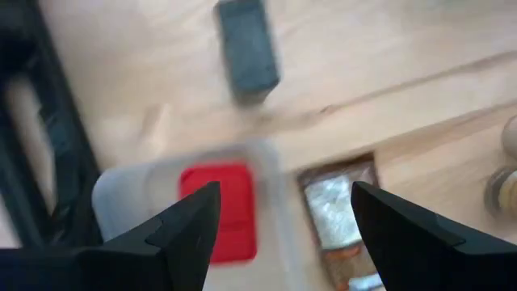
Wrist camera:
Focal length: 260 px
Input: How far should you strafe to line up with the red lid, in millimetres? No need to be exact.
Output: 26 millimetres left
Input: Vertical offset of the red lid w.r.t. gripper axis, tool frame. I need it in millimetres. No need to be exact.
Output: 57 millimetres down
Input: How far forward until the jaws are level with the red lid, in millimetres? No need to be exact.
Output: 39 millimetres
